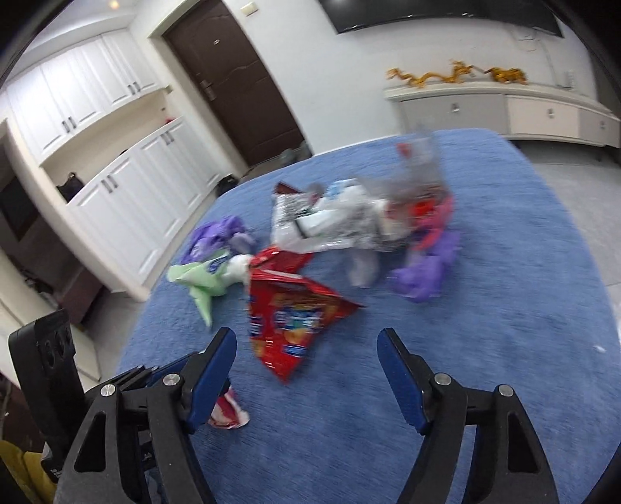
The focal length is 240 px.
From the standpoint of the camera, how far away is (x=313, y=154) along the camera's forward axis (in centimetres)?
153.0

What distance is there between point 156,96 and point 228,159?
1.091 meters

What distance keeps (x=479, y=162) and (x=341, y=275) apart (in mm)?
223

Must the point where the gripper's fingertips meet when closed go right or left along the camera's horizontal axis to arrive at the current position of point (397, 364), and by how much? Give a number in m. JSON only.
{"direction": "right", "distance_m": 0.035}

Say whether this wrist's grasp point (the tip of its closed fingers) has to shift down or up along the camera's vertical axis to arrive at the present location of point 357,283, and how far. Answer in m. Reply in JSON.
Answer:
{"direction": "up", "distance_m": 0.026}

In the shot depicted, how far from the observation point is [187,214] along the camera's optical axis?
1.884m

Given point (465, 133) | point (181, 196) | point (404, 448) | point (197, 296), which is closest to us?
point (404, 448)

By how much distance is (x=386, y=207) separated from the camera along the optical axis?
5.56 inches

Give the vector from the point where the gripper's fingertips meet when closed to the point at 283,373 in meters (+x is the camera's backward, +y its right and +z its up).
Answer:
(-0.015, -0.016, -0.031)

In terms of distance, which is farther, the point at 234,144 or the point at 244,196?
the point at 234,144

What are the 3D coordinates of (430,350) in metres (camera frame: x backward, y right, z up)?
(-0.124, 0.074, -0.048)

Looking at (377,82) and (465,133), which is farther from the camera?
(377,82)

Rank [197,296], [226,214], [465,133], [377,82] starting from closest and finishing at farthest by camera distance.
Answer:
[197,296] → [465,133] → [226,214] → [377,82]

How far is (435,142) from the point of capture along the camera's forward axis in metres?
0.270

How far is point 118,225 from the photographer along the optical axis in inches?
49.93

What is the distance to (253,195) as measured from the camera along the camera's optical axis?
15.83 inches

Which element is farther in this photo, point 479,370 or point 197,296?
point 197,296

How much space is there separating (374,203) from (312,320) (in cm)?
8.4

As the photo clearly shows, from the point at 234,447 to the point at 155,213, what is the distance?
1.918 meters

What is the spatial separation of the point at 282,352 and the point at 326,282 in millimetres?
76

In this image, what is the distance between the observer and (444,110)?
80.9 cm

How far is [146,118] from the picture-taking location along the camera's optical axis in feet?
4.975

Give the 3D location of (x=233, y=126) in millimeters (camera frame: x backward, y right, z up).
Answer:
(-2029, -738, 1461)

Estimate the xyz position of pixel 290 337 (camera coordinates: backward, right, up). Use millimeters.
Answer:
(-145, -10, -42)

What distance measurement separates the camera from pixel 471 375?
10.1 centimetres

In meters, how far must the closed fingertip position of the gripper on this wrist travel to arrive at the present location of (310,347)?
0.039

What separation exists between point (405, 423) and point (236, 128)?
8.486ft
